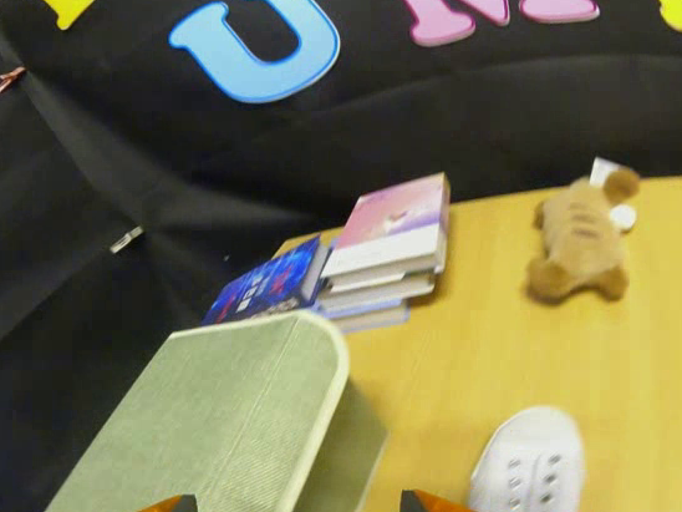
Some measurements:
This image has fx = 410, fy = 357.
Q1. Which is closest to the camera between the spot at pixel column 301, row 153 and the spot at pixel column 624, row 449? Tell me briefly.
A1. It's the spot at pixel column 624, row 449.

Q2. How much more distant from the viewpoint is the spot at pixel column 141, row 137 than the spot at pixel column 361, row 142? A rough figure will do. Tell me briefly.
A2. Around 0.13 m, I think.

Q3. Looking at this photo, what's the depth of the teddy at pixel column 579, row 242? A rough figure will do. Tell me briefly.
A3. I'd estimate 0.43 m.

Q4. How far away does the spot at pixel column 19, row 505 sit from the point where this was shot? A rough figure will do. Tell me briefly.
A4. Estimated at 0.55 m.

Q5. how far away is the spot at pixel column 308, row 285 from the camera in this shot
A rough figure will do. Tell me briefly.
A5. I'd say 0.62 m.

